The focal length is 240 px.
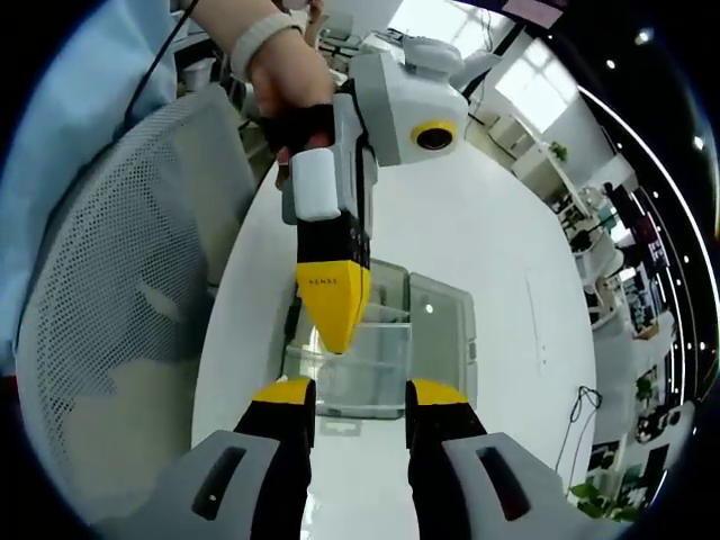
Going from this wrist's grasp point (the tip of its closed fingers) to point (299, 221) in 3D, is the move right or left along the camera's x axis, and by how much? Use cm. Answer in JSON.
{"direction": "left", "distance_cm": 3.2}

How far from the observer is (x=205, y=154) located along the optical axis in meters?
0.189

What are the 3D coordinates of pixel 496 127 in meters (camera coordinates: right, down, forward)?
(2.585, -2.831, 3.358)

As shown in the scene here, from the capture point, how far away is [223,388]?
180 millimetres

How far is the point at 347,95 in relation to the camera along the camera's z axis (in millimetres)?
93

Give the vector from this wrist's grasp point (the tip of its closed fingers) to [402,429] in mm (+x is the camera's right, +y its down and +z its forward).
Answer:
(42, 112, 102)

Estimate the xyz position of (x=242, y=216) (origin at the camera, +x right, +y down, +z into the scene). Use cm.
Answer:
(-15.4, -7.7, 27.5)

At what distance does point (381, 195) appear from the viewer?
366mm

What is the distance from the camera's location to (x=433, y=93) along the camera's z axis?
92 mm

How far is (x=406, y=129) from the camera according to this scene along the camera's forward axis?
11.6 centimetres

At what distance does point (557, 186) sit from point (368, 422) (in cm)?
425.8

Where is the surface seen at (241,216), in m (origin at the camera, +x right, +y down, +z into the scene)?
(-0.155, -0.077, 0.274)

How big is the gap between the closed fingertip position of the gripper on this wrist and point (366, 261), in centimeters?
7.0

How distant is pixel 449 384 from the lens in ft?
0.812

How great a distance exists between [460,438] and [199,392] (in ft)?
0.731

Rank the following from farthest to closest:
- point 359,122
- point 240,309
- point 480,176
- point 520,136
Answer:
point 520,136 > point 480,176 > point 240,309 > point 359,122

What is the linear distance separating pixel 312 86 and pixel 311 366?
0.195 m

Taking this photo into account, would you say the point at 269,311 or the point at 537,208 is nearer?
the point at 269,311

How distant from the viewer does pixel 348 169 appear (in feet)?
0.336

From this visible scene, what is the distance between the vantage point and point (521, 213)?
24.12 inches

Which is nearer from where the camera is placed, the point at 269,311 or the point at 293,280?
the point at 269,311

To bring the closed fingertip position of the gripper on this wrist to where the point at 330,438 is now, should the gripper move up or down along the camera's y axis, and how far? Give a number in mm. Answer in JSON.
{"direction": "down", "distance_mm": 101}

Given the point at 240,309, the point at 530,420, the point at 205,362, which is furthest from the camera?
the point at 530,420

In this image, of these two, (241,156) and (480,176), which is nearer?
(241,156)

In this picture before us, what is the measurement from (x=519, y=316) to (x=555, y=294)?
274mm

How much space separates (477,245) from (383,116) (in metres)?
0.377

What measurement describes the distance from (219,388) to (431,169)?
0.531 meters
